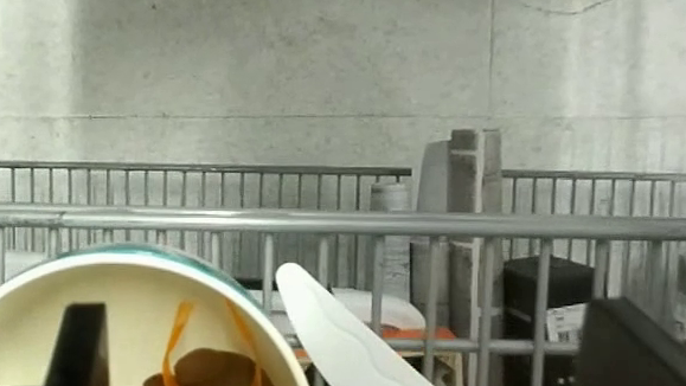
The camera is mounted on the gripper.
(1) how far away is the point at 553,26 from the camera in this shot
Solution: 1072 millimetres.
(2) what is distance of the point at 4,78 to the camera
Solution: 981 millimetres.
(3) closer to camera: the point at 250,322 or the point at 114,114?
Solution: The point at 250,322.
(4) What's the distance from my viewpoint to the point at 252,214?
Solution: 317 millimetres.
